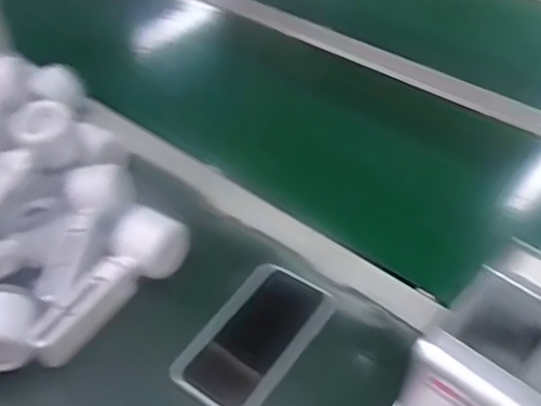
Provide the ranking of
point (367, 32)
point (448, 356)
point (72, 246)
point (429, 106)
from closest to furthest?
point (448, 356)
point (72, 246)
point (429, 106)
point (367, 32)

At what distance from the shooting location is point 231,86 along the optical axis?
35.26 inches

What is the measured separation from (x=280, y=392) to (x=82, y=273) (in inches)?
7.68

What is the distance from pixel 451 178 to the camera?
2.634 ft

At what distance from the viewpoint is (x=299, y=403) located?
0.523 m

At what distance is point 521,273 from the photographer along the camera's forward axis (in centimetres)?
39.8

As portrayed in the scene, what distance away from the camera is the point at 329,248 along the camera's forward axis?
730 mm

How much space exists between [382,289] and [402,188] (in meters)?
0.141

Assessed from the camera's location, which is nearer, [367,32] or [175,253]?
[175,253]

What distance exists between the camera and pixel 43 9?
1017 millimetres

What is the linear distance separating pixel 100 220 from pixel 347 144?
0.347 metres

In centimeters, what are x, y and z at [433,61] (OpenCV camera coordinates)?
(35.5, -30.9, 135.9)

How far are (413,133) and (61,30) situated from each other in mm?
640

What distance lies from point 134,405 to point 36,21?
2.378ft

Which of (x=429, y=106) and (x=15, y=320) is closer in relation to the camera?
(x=15, y=320)

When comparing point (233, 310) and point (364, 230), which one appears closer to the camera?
point (233, 310)

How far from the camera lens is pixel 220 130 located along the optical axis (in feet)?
2.967

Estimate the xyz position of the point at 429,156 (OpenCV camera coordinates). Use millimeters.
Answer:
(202, -60, 791)

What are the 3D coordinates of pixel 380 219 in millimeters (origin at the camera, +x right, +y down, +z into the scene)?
(143, 22, 806)

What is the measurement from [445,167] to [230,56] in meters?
0.341

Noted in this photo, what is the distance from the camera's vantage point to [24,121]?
0.585m

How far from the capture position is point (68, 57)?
1073mm

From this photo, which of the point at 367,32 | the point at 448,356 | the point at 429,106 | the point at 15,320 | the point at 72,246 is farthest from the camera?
the point at 367,32
